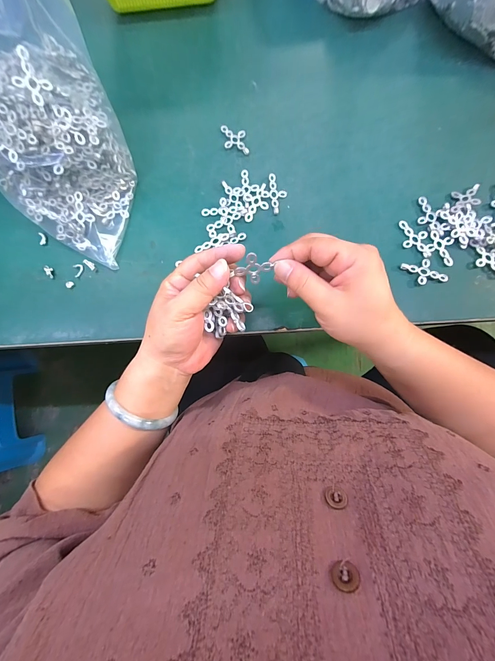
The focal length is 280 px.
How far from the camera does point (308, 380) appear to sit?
293mm

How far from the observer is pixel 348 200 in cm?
32.1

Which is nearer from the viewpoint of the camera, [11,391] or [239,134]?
[239,134]

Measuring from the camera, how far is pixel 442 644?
112 millimetres

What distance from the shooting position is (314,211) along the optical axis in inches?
12.65

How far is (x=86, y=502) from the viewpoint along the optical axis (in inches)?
9.20

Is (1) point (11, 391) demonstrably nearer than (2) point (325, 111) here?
No

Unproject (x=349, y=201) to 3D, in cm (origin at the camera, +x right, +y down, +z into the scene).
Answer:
(11.8, -15.1, 32.1)

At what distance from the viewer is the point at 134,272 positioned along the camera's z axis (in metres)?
0.322

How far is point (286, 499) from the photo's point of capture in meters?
0.163

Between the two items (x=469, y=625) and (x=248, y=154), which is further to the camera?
(x=248, y=154)

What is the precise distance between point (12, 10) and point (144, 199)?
16.0 cm

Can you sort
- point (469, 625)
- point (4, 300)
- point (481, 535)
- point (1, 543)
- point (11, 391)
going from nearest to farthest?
point (469, 625) → point (481, 535) → point (1, 543) → point (4, 300) → point (11, 391)

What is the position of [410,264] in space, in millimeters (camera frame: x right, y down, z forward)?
(178, -73, 304)

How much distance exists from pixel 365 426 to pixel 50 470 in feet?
0.907

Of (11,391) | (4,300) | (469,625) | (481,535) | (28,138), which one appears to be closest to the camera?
(469,625)

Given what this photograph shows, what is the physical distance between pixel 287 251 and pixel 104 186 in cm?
23.2

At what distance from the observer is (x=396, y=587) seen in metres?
0.127

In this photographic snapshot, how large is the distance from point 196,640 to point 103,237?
340mm

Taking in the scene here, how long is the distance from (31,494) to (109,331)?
16.3 centimetres

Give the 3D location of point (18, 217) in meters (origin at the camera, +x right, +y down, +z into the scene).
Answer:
(-0.275, -0.136, 0.327)

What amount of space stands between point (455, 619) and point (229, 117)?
0.457m

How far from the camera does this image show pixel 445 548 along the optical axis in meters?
0.135
